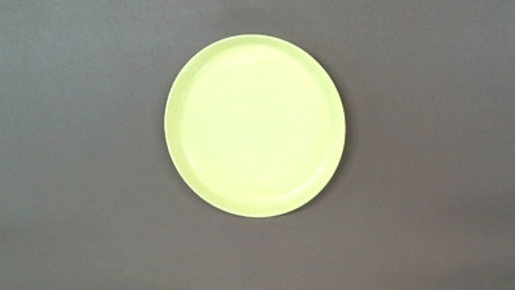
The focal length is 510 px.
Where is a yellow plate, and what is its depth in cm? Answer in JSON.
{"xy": [255, 124], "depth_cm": 52.6}
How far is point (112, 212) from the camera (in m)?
0.554
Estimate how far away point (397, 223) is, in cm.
55.8
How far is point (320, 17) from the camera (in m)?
0.503
